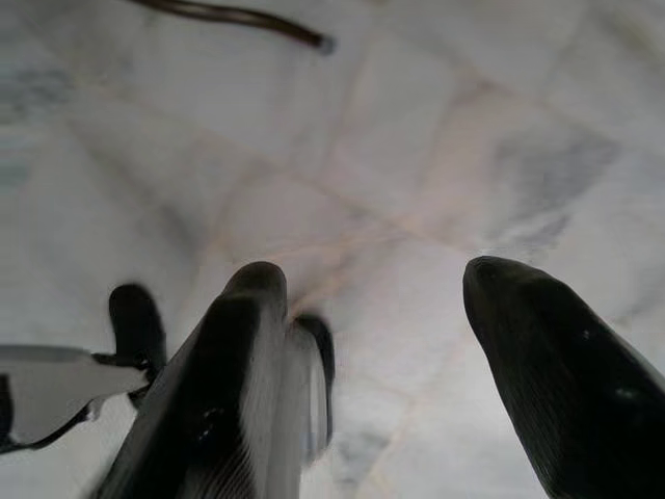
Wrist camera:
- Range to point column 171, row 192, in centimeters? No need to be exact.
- 65 cm.
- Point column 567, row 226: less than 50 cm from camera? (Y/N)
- N.
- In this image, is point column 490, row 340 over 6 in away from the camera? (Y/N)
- N.
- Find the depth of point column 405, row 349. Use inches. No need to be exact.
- 25 in.
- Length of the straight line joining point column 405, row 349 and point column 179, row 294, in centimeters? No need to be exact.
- 36 cm.
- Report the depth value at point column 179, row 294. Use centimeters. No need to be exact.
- 64 cm.
